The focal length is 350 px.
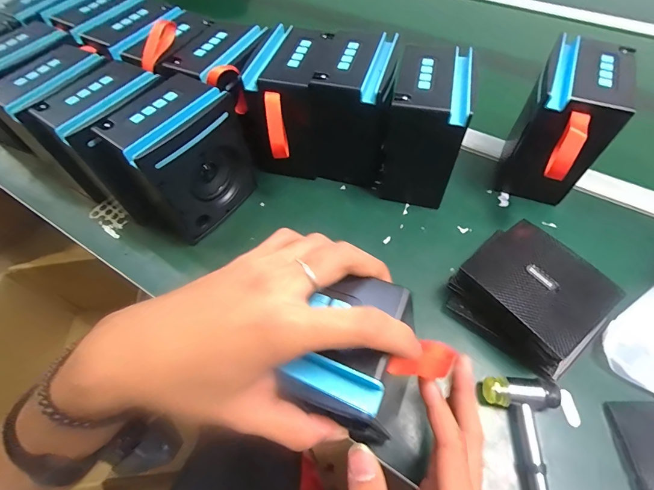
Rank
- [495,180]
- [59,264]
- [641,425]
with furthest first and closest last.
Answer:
[59,264]
[495,180]
[641,425]

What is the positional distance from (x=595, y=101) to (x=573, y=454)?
0.313 meters

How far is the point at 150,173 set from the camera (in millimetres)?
328

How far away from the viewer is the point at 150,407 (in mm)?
174

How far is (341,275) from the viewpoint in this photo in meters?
0.201

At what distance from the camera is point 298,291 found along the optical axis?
0.183 metres

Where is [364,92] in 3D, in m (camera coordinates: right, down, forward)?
(0.038, -0.156, 0.354)

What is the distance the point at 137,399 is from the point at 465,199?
405 mm

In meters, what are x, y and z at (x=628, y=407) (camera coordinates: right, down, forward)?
(0.265, 0.143, 0.305)

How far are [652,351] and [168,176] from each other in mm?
488

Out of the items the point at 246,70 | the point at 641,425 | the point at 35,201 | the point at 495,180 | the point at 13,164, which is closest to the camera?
the point at 641,425

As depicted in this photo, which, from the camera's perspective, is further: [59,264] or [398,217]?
[59,264]

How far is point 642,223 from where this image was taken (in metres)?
0.414

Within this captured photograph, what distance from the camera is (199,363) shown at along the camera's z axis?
0.544ft

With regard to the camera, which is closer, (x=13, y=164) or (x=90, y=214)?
(x=90, y=214)

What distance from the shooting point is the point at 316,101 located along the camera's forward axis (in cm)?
40.0

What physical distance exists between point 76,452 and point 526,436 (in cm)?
33.7

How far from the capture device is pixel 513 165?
43.4cm

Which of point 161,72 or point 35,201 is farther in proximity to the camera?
point 35,201

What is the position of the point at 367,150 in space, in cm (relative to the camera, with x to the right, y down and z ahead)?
(5.2, -12.2, 44.5)

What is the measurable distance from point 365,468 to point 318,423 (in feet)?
0.132

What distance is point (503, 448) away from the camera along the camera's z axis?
29.8cm

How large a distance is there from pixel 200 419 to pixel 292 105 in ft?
1.092
